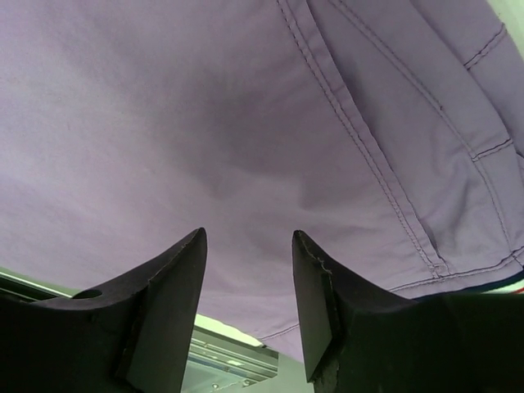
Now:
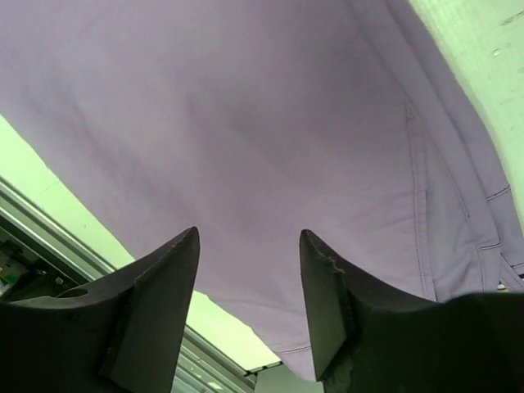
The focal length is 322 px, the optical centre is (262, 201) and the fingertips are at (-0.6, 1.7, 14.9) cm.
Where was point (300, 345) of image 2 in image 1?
[278, 329]
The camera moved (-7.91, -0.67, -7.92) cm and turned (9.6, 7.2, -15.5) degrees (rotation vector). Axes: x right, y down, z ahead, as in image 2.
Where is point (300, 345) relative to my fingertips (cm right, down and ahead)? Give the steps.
Same point in image 1: (278, 329)
Lens distortion: small
Without the rotation = (278, 329) rotated by (-9.6, -7.2, 15.5) degrees = (192, 391)
Parallax in x = 192 - 300 = -108 px
Pixels from centre = 192 - 262 = -70 px
Depth = (focal length · move right - pixels from centre · move ahead) / parallax = (322 · (-7.91) - (-70) · (-7.92)) / (-108) = (-2547.02 - 554.4) / (-108) = -3101.42 / (-108) = 28.7 cm
Right of the camera ≈ 3.4 cm
Down from the camera ≈ 13.0 cm
From the fingertips = (right, down, depth) - fingertips = (3.4, 13.0, 28.7) - (-0.6, 1.7, 14.9) = (4.0, 11.3, 13.8) cm
Would closing now pinch that exact spot? no
